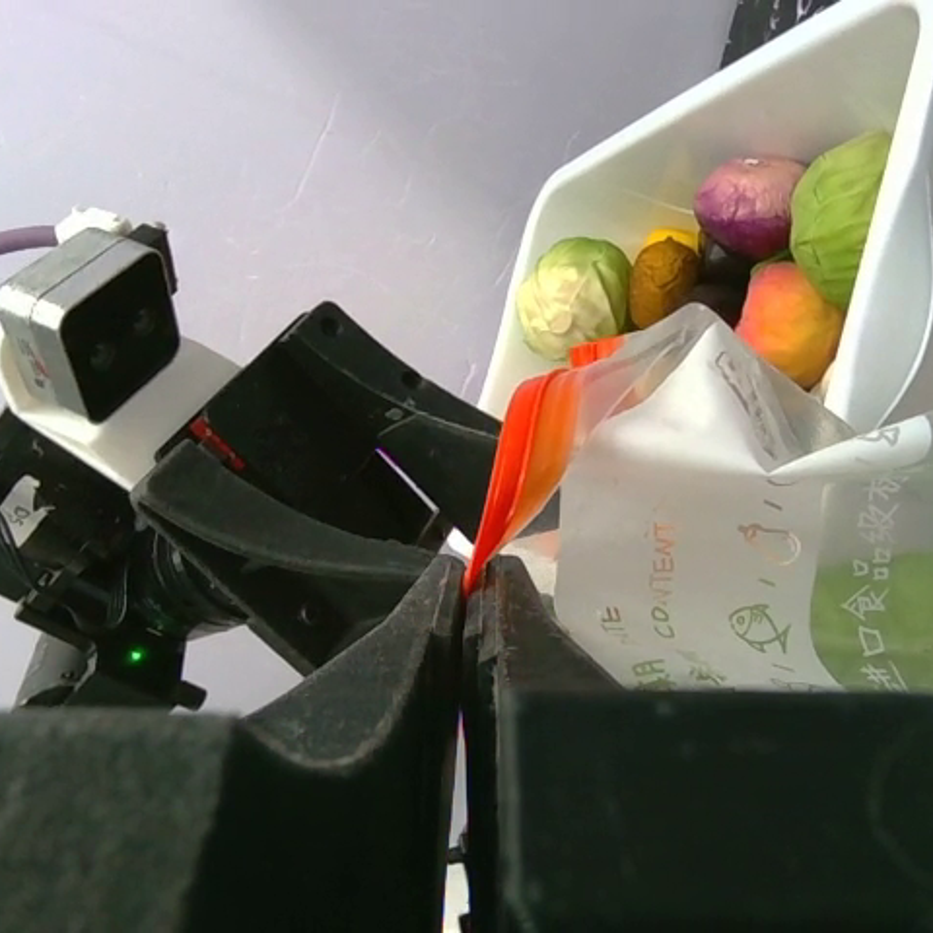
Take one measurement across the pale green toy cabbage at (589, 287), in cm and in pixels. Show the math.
Physical size ≈ 9.2 cm
Endpoints: (520, 319), (631, 268)
Size in pixels = √((631 - 520)² + (319 - 268)²) = 122 px
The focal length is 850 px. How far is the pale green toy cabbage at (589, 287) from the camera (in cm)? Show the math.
Distance = focal length × physical size / size in pixels = 850 × 9.2 / 122 = 64.1 cm
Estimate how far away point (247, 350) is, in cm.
70.1
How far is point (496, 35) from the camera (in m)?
0.74
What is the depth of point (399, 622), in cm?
11.2
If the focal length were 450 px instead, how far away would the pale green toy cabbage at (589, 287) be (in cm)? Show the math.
Distance = focal length × physical size / size in pixels = 450 × 9.2 / 122 = 33.9 cm
